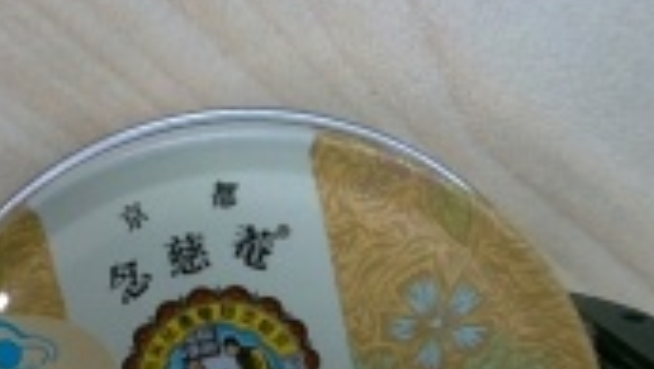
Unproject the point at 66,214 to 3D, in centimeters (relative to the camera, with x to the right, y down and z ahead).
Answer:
(-2.1, 0.2, 6.4)

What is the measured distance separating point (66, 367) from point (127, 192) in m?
0.016

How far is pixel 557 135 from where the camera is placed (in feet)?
0.372

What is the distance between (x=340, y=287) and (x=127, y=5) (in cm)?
5.2

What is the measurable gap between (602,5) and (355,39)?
0.098 feet

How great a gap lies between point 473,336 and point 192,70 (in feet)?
0.168

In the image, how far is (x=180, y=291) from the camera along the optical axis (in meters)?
0.066

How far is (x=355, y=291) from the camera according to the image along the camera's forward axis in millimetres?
69

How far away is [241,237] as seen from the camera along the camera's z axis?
0.066 meters

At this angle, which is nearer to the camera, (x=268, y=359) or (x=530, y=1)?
(x=268, y=359)

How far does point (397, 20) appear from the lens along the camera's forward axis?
10.8cm

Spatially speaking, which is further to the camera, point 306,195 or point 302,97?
point 302,97

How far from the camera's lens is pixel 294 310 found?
0.068 metres

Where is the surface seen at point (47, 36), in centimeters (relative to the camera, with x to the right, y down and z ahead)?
(-3.4, -1.9, 10.0)

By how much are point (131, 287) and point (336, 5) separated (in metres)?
0.053

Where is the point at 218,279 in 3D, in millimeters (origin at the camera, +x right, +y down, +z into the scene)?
(-9, 8, 66)

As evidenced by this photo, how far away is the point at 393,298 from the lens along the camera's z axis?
2.74 inches

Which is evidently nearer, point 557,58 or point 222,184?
point 222,184

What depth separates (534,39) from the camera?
11.1cm

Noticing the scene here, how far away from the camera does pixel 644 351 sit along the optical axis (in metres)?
0.081
